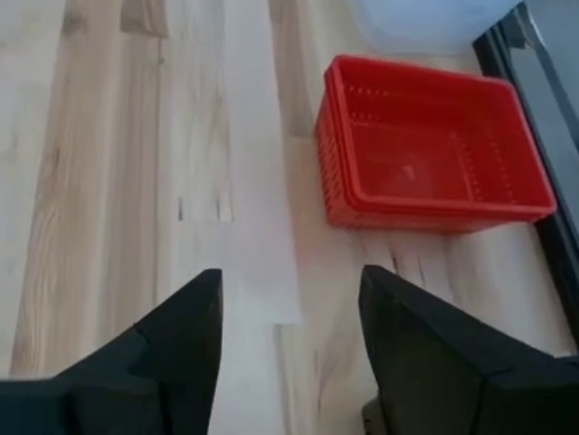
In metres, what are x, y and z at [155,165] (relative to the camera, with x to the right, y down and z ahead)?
(-0.096, -0.037, 0.317)

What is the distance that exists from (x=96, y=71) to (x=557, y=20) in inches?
104.91

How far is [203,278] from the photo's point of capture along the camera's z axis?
98 millimetres

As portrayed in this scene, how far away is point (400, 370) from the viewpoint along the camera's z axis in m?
0.087

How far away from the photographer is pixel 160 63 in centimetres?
35.6

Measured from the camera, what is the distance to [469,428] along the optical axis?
0.217ft

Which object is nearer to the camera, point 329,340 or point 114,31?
point 329,340

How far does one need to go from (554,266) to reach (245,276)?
0.266 meters

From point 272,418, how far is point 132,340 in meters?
0.232

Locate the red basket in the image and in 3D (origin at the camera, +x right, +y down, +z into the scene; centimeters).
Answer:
(430, 145), at (11.8, -6.1, 39.5)

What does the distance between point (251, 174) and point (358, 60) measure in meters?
0.111

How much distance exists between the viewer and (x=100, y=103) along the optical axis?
1.059 feet

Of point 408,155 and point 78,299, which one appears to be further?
point 408,155

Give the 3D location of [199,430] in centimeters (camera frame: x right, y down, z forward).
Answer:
(-1.7, 4.0, 8.4)

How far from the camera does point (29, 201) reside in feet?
0.907

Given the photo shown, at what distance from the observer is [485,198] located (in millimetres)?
372

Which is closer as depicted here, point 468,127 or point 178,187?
point 178,187

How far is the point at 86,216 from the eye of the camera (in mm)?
285
